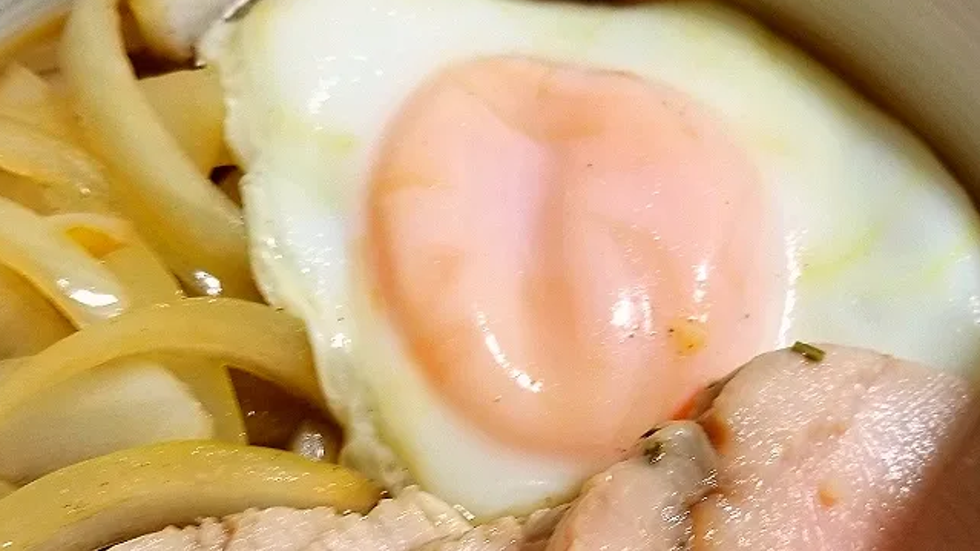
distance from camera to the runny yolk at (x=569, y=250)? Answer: Estimated at 211mm.
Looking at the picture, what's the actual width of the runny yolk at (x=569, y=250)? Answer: 42mm, roughly.
